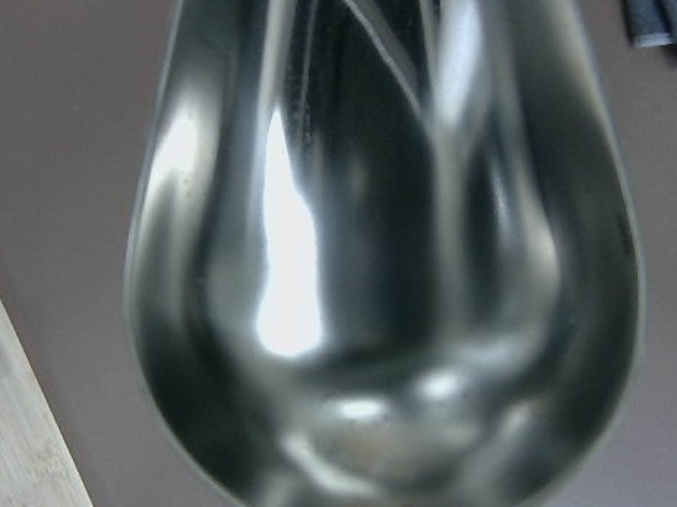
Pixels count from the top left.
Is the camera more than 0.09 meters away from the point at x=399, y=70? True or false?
True.

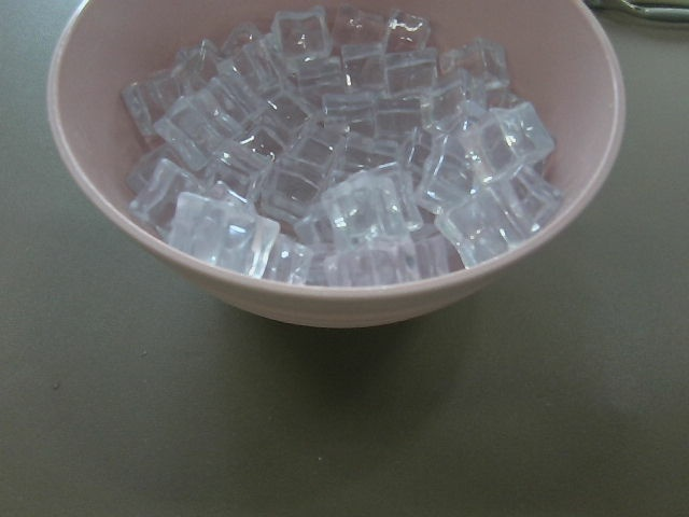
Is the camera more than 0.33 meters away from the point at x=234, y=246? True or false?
False.

